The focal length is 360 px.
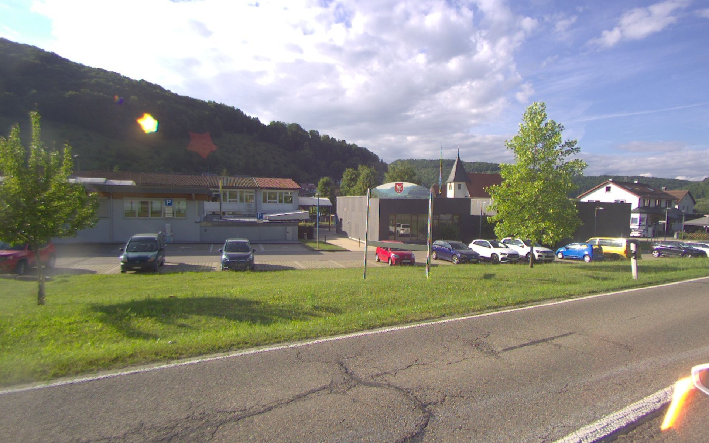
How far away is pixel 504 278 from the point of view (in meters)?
11.7

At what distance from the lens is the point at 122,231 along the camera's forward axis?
31.2 m

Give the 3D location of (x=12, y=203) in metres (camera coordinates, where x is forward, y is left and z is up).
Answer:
(8.62, 8.18, 0.47)

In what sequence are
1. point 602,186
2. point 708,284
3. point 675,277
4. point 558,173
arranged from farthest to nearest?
point 602,186 → point 558,173 → point 675,277 → point 708,284

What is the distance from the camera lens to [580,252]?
29870 mm

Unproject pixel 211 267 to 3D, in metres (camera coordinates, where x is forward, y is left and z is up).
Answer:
(19.79, 7.94, -2.25)

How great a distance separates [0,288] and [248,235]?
23.0m

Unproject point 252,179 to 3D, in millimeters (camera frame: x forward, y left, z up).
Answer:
(54972, 15903, 6502)

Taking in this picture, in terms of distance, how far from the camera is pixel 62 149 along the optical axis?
9116mm

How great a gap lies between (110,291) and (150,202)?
21.7m

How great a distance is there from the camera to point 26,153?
8.77 m

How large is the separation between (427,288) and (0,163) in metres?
10.9

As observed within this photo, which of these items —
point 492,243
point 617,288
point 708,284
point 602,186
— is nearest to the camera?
point 617,288

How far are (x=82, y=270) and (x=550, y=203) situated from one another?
22.0 m

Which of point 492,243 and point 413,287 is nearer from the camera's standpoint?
point 413,287

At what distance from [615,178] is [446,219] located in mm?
55676

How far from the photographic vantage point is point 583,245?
29570 millimetres

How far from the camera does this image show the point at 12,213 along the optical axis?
28.8 ft

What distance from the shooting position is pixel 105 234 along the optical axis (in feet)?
101

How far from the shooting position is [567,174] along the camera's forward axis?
16709mm

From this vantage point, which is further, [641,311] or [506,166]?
[506,166]

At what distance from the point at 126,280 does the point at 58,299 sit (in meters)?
5.34

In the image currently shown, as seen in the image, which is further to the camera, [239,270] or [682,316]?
[239,270]
